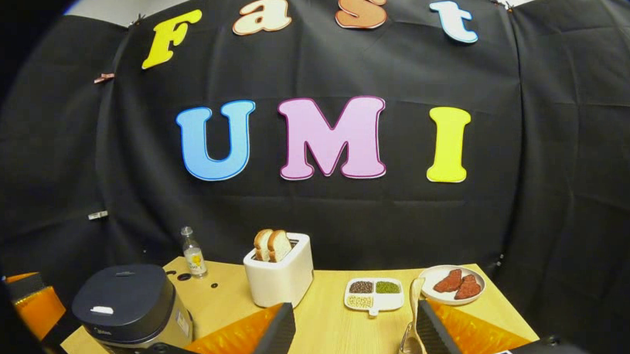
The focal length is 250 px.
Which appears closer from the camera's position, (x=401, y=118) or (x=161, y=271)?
(x=161, y=271)

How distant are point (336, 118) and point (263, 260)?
54.0cm

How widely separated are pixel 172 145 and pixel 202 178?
19.8cm

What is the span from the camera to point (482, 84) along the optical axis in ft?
2.475

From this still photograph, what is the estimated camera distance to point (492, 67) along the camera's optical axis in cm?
74.3

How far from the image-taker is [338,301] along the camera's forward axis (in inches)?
22.21

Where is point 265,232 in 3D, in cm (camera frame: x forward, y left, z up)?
(59.9, 12.6, -15.3)

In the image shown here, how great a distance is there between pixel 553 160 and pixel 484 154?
1.018 feet

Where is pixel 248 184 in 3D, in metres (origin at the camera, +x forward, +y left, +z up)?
(0.836, 0.230, -0.026)

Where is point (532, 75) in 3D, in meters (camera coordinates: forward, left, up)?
(0.683, -0.912, 0.550)

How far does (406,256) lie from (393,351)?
0.516m

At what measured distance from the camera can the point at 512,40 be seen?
708 mm

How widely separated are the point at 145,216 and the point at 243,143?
0.567 meters

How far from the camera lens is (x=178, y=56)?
795 millimetres

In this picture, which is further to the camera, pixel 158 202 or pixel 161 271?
pixel 158 202

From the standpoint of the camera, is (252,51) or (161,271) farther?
(252,51)

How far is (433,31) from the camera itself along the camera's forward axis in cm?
74.8

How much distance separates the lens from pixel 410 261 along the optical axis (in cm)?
82.9

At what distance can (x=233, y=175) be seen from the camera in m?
0.834

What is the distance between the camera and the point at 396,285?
1.951 feet

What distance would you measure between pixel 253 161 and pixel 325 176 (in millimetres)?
251
